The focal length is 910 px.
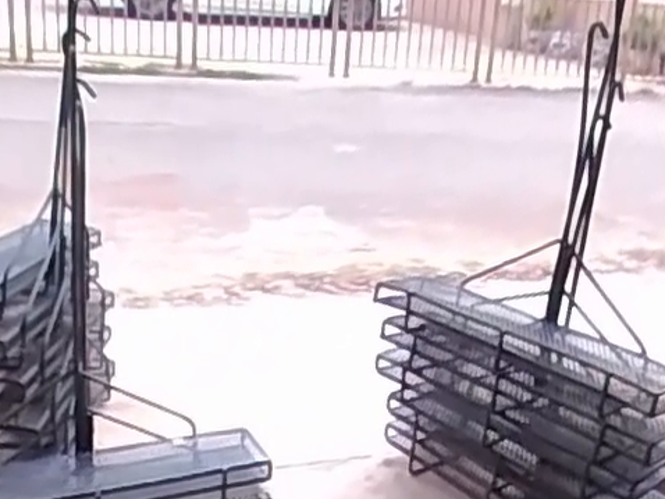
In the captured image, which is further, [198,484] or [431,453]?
[431,453]

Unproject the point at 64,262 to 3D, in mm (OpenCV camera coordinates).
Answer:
(-589, 28, 2032)

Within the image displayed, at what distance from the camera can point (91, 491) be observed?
1524mm

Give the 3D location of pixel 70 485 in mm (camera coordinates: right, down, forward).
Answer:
(-442, 399, 1549)

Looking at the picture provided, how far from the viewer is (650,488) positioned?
153.1 cm

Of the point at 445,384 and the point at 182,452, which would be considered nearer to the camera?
the point at 182,452

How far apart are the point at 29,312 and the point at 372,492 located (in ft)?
2.548

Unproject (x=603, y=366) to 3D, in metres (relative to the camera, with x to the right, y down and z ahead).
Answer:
(0.477, 0.206, 1.586)

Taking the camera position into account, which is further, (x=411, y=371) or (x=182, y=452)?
(x=411, y=371)

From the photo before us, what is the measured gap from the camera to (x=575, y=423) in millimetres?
1685

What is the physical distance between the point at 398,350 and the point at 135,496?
2.033 feet

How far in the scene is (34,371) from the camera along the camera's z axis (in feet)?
5.843

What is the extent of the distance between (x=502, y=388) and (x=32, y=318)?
89.8 centimetres

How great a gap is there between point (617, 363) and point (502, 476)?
33.3cm

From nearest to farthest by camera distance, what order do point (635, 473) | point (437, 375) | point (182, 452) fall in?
1. point (635, 473)
2. point (182, 452)
3. point (437, 375)

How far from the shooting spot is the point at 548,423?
1696mm

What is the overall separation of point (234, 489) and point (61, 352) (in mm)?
464

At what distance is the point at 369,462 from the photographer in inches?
78.78

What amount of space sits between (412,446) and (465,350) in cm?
25.9

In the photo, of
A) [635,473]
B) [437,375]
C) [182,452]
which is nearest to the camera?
[635,473]

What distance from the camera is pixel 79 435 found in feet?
5.554

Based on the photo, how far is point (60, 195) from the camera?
193.1 centimetres

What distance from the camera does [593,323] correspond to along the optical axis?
169.8cm
